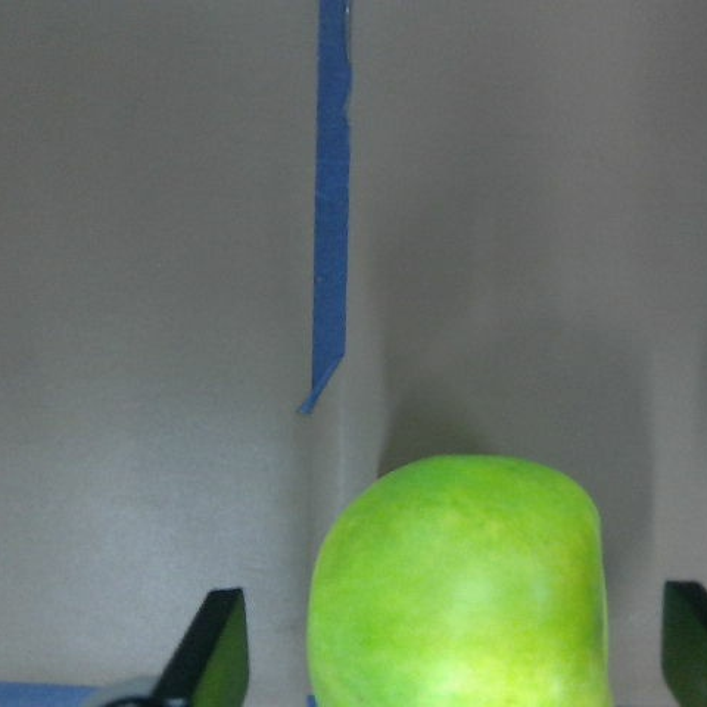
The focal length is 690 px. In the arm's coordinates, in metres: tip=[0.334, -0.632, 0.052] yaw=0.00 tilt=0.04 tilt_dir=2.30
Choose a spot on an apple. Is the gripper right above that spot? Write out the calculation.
Apple: at (460, 588)
Going straight down, the gripper lands at: (449, 600)
Error right in the picture: about 0.003 m
Error up in the picture: about 0.005 m
Picture right, in the arm's axes = (cos(yaw), sin(yaw)) = (cos(0.00), sin(0.00)) = (1.000, 0.000)
Picture up, in the arm's axes = (-sin(yaw), cos(yaw)) = (0.000, 1.000)
Move = error right * picture right + error up * picture up = 0.003 * (1.000, 0.000) + 0.005 * (0.000, 1.000) = (0.003, 0.005) m
Goal = tip + move = (0.334, -0.632) + (0.003, 0.005) = (0.337, -0.627) m
Distance to move = sqrt(0.003^2 + 0.005^2) = 0.006 m
Lined up (within 0.02 m)? 0.006 < 0.02, so yes
